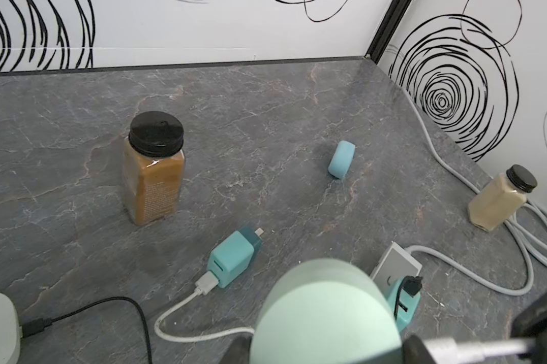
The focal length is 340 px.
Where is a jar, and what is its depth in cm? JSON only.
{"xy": [156, 137], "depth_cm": 28.8}
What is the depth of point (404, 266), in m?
0.400
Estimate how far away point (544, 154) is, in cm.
66.5
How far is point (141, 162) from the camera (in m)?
0.292
